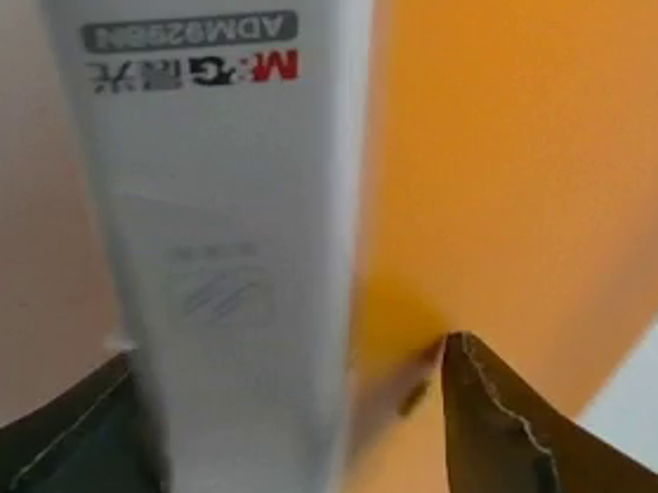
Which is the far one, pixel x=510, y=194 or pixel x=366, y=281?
Pixel x=510, y=194

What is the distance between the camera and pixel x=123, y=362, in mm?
125 millimeters

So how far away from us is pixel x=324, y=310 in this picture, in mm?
104 millimeters

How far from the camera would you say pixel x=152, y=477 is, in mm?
126 millimeters

